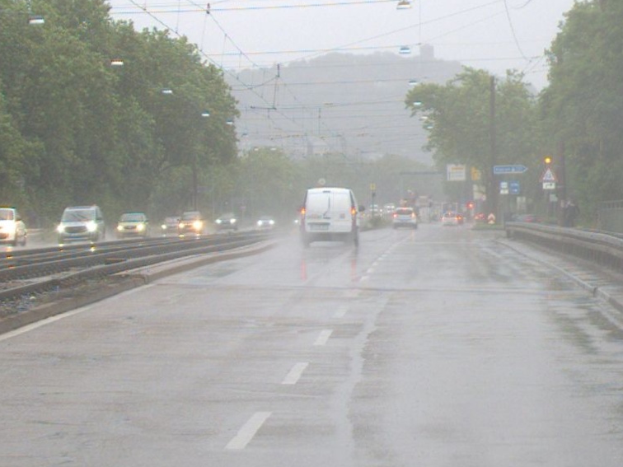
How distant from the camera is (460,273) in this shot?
27.8 meters

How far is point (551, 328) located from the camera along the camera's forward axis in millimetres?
27698

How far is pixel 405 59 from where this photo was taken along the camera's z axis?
91.0ft

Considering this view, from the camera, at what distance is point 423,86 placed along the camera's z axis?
27676 millimetres

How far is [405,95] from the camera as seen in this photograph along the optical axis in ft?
91.0

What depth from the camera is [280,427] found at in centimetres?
1841
